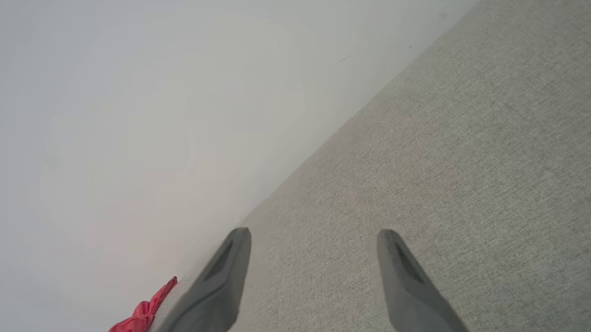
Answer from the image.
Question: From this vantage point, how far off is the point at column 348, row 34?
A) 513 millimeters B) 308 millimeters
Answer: A

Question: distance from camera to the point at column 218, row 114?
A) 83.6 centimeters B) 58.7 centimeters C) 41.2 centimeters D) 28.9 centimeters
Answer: B

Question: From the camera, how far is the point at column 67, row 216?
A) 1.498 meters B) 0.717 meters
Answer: B

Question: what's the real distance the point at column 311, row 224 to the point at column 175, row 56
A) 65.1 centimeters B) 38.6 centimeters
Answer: B

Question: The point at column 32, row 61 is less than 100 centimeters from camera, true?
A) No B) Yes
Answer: B

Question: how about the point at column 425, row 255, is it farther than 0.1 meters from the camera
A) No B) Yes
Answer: B

